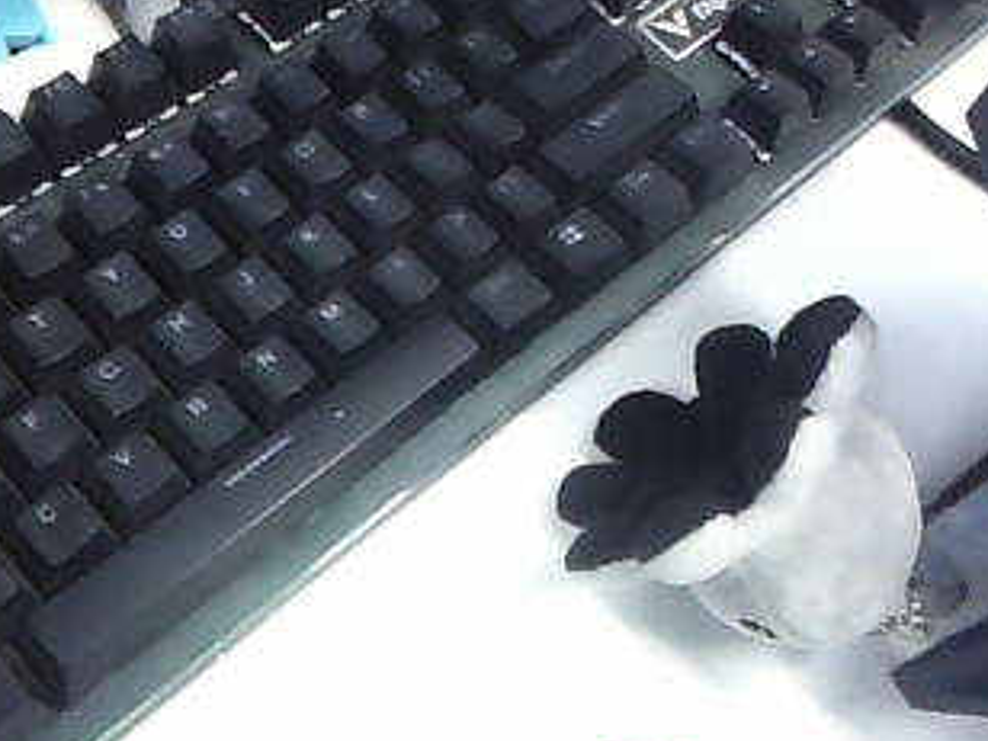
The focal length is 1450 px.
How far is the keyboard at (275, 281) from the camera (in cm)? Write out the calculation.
Physical span ≈ 13.0 cm
Edges: (140, 40), (398, 499)
Span in pixels = √((398 − 140)² + (499 − 40)²) = 527 px
Depth = focal length × physical span ÷ span in pixels = 1450 × 13.0 ÷ 527 = 35.8 cm
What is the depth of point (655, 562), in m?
0.290
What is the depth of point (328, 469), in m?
0.313
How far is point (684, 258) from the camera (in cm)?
36.8
